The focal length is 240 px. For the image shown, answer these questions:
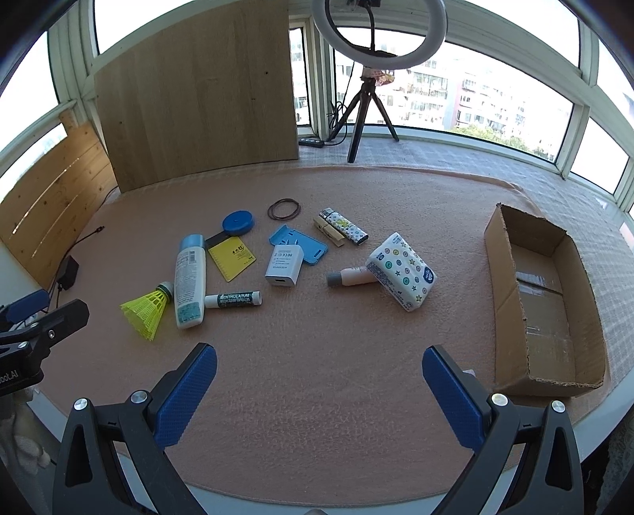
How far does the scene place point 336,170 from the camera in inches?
17.82

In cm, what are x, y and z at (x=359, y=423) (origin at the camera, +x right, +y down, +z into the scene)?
(3.9, 13.9, 19.6)

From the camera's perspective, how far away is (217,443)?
0.186 metres

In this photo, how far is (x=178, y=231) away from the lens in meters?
0.379

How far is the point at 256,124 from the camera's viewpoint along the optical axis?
439mm

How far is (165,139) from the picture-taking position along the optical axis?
0.442 m

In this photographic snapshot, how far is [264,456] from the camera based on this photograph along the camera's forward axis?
180mm

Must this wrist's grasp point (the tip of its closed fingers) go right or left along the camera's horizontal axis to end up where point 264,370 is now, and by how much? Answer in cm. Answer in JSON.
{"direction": "left", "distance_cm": 5.6}

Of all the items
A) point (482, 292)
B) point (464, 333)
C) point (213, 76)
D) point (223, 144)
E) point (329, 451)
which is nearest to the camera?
point (329, 451)

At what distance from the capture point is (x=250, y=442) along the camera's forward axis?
18.8cm

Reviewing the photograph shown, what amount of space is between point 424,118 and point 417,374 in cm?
65.4

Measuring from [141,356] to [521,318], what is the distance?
437 mm

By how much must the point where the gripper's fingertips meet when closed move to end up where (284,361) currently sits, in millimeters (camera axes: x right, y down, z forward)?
(-36, 52, 111)

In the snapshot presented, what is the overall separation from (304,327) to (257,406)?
0.326 feet

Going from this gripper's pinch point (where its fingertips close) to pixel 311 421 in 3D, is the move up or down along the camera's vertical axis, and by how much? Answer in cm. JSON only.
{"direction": "down", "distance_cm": 10.1}

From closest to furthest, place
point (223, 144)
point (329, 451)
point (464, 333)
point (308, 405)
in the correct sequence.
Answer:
1. point (329, 451)
2. point (308, 405)
3. point (464, 333)
4. point (223, 144)

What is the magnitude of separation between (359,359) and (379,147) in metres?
0.501

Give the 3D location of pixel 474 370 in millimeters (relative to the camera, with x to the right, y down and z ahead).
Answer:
(170, 104, 212)

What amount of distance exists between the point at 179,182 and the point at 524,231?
2.360ft

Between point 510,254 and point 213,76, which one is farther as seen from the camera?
point 213,76

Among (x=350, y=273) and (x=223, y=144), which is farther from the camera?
(x=223, y=144)

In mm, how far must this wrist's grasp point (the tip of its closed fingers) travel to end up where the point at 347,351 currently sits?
124

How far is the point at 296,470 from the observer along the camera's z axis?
171mm

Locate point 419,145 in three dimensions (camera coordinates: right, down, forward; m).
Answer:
(0.262, -0.338, 0.534)

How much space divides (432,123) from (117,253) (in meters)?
0.841

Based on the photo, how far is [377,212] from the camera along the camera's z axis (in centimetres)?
36.8
